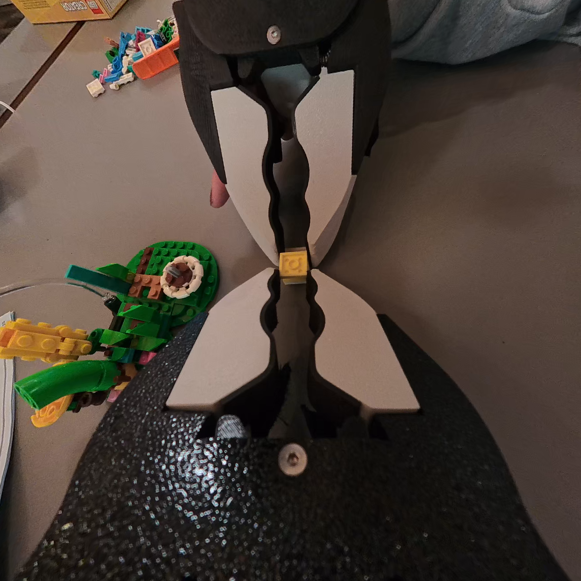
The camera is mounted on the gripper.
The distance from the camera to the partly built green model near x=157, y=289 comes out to 160 mm.
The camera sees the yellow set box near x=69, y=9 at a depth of 358 mm.
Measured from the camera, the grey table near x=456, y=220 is 149 mm away.
